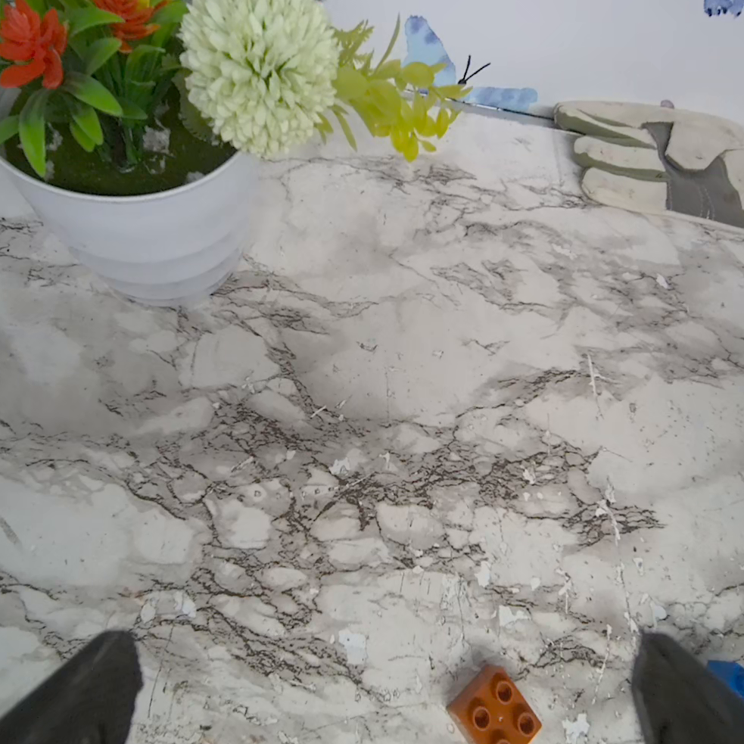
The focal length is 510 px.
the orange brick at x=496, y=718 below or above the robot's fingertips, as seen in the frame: Below.
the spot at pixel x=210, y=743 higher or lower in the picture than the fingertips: Lower.
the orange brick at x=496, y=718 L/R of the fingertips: Right.
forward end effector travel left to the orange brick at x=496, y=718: 8.4 cm.
